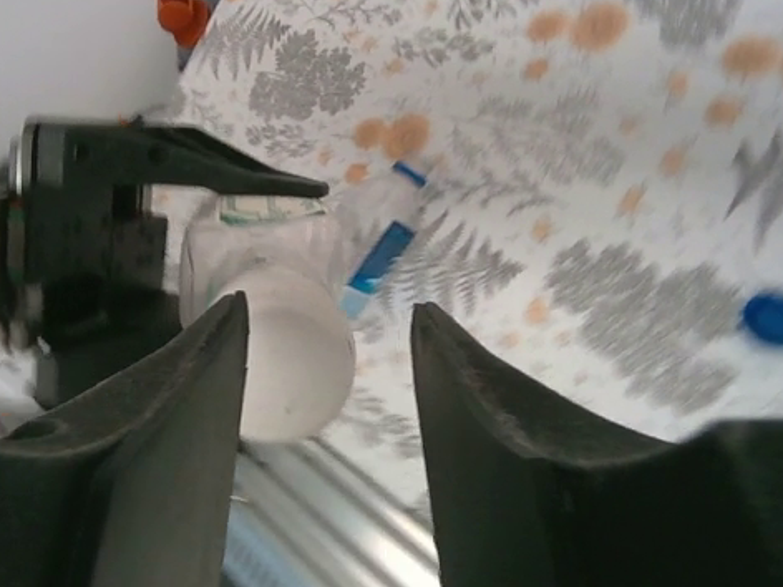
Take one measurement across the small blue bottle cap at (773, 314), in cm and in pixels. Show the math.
Physical size ≈ 2.9 cm
Edge pixels: (773, 292), (773, 344)
Size in pixels = 344 − 292 = 52 px
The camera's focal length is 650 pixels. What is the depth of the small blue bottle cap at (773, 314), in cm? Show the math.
Distance from the camera = focal length × physical size / size in pixels = 650 × 2.9 / 52 = 36.2 cm
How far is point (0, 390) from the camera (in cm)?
50.1
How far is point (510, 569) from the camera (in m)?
0.069
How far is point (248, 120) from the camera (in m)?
0.703
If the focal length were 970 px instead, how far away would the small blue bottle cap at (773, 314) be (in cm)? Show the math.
Distance from the camera = focal length × physical size / size in pixels = 970 × 2.9 / 52 = 54.1 cm
